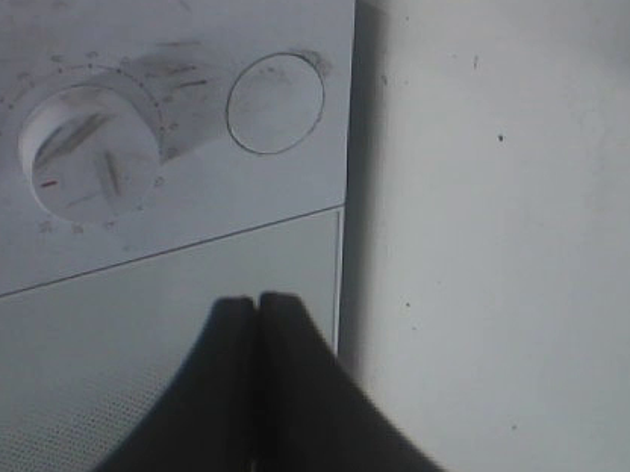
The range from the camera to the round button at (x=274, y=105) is 244 millimeters.
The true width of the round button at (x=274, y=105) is 34 millimeters.
